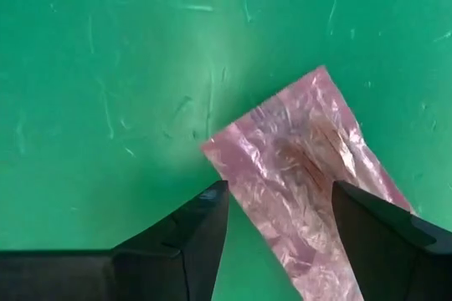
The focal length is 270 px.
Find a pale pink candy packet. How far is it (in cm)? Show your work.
Location: (317, 117)
Endpoints: (262, 235), (376, 158)
Size in pixels = √((376 − 262)² + (235 − 158)²) = 138 px
Physical size ≈ 6.1 cm
Distance from the camera = focal length × physical size / size in pixels = 270 × 6.1 / 138 = 11.9 cm
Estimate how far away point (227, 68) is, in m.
0.12
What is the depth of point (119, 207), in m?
0.12
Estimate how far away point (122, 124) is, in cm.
11.5
